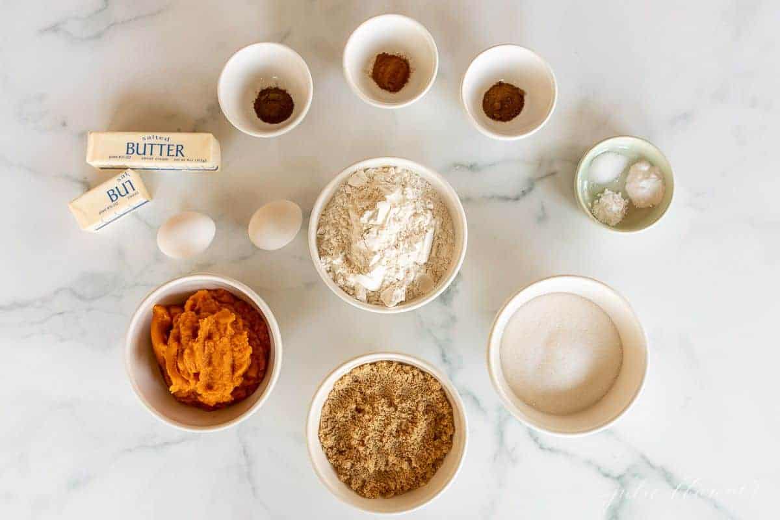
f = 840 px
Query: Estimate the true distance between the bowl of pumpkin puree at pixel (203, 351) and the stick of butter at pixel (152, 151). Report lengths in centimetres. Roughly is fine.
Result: 20
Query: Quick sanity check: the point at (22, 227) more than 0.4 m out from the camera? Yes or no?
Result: yes
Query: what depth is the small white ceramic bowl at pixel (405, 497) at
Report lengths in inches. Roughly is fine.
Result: 28
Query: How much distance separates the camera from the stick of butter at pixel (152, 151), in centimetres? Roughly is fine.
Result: 75
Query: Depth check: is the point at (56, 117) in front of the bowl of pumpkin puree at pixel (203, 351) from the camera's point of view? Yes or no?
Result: no
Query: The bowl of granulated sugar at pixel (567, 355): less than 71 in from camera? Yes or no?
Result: yes
